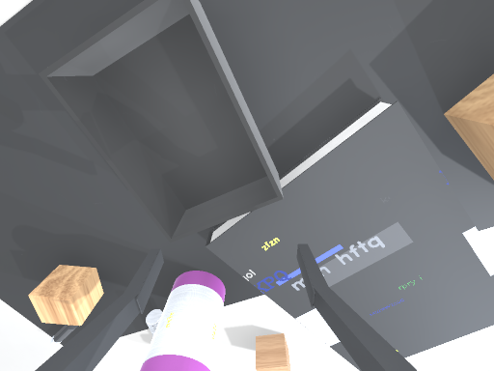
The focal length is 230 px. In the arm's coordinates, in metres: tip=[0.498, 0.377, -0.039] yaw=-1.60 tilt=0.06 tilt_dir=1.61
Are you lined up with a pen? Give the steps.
Pen: pixel (62, 334)
Spot straight below the gripper: (237, 204)
Gap right in the picture ~ -0.194 m
Gap up in the picture ~ -0.155 m
Picture right, in the arm's axes = (cos(yaw), sin(yaw)) = (cos(-1.60), sin(-1.60)) = (-0.029, -1.000)
Picture up, in the arm's axes = (-sin(yaw), cos(yaw)) = (1.000, -0.029)
Move = gap right * picture right + gap up * picture up = -0.194 * (-0.029, -1.000) + (-0.155) * (1.000, -0.029) = (-0.149, 0.198) m
Goal = tip + move = (0.498, 0.377) + (-0.149, 0.198) = (0.349, 0.575) m
Length of the move = sqrt((-0.149)**2 + 0.198**2) = 0.248 m
Lined up (within 0.02 m)? 0.248 >= 0.02, so no
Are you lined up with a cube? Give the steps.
Cube: pixel (68, 295)
Spot straight below the gripper: (237, 204)
Gap right in the picture ~ -0.138 m
Gap up in the picture ~ -0.067 m
Picture right, in the arm's axes = (cos(yaw), sin(yaw)) = (cos(-1.60), sin(-1.60)) = (-0.029, -1.000)
Picture up, in the arm's axes = (-sin(yaw), cos(yaw)) = (1.000, -0.029)
Move = gap right * picture right + gap up * picture up = -0.138 * (-0.029, -1.000) + (-0.067) * (1.000, -0.029) = (-0.063, 0.140) m
Goal = tip + move = (0.498, 0.377) + (-0.063, 0.140) = (0.435, 0.517) m
Length of the move = sqrt((-0.063)**2 + 0.140**2) = 0.154 m
Lined up (within 0.02 m)? 0.154 >= 0.02, so no
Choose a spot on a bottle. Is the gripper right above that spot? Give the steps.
Bottle: pixel (188, 326)
Spot straight below the gripper: (237, 204)
Gap right in the picture ~ -0.035 m
Gap up in the picture ~ -0.071 m
Picture right, in the arm's axes = (cos(yaw), sin(yaw)) = (cos(-1.60), sin(-1.60)) = (-0.029, -1.000)
Picture up, in the arm's axes = (-sin(yaw), cos(yaw)) = (1.000, -0.029)
Move = gap right * picture right + gap up * picture up = -0.035 * (-0.029, -1.000) + (-0.071) * (1.000, -0.029) = (-0.070, 0.037) m
Goal = tip + move = (0.498, 0.377) + (-0.070, 0.037) = (0.428, 0.414) m
Length of the move = sqrt((-0.070)**2 + 0.037**2) = 0.079 m
Lined up (within 0.02 m)? 0.079 >= 0.02, so no
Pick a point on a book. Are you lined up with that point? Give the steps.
Book: pixel (370, 238)
Spot straight below the gripper: (237, 204)
Gap right in the picture ~ 0.095 m
Gap up in the picture ~ -0.017 m
Picture right, in the arm's axes = (cos(yaw), sin(yaw)) = (cos(-1.60), sin(-1.60)) = (-0.029, -1.000)
Picture up, in the arm's axes = (-sin(yaw), cos(yaw)) = (1.000, -0.029)
Move = gap right * picture right + gap up * picture up = 0.095 * (-0.029, -1.000) + (-0.017) * (1.000, -0.029) = (-0.020, -0.095) m
Goal = tip + move = (0.498, 0.377) + (-0.020, -0.095) = (0.478, 0.282) m
Length of the move = sqrt((-0.020)**2 + (-0.095)**2) = 0.097 m
Lined up (within 0.02 m)? 0.097 >= 0.02, so no
